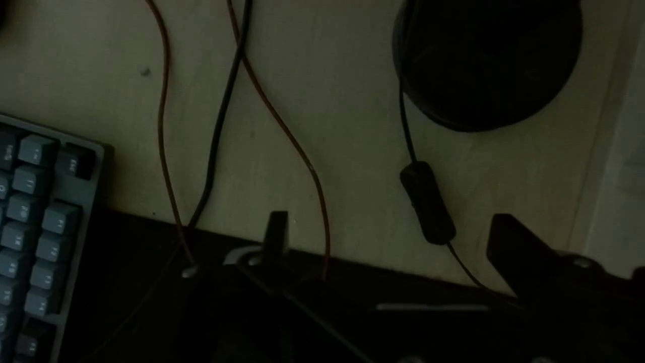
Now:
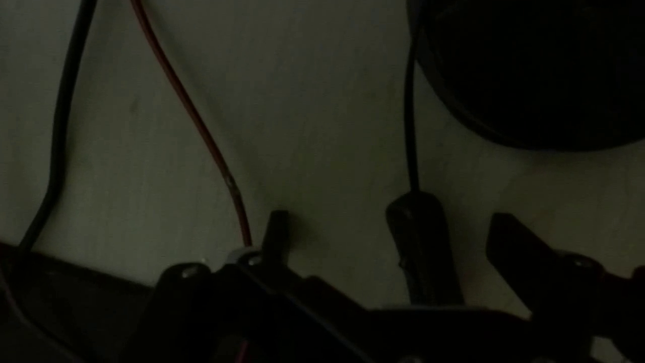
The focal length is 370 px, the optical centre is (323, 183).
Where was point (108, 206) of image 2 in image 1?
[239, 194]
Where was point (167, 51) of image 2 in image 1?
[270, 102]
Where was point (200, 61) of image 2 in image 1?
[288, 106]
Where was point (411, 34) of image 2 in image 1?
[399, 77]
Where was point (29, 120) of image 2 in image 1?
[195, 149]
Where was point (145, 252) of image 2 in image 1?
[260, 220]
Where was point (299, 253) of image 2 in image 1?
[351, 210]
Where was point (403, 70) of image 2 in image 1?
[397, 97]
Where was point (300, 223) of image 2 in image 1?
[350, 191]
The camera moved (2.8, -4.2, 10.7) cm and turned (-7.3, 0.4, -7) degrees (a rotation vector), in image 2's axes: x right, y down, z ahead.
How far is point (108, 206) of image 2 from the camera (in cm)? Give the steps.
In image 1: (239, 194)
Lens distortion: small
Corrected for the turn = (239, 194) rotated by (7.3, -0.4, 7) degrees = (238, 136)
Parallax in x = 238 - 108 = 130 px
Pixels from centre = 238 - 323 = -85 px
Depth = (focal length * move right - pixels from centre * move ahead) / parallax = (370 * 2.8 - (-85) * 10.7) / 130 = (1036 - (-909.5)) / 130 = 1945.5 / 130 = 15.0 cm
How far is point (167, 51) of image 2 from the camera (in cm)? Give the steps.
In image 1: (270, 102)
Lens distortion: small
Corrected for the turn = (270, 102) rotated by (7.3, -0.4, 7) degrees = (279, 45)
Parallax in x = 279 - 167 = 112 px
Pixels from centre = 279 - 323 = -44 px
Depth = (focal length * move right - pixels from centre * move ahead) / parallax = (370 * 2.8 - (-44) * 10.7) / 112 = (1036 - (-470.8)) / 112 = 1506.8 / 112 = 13.5 cm
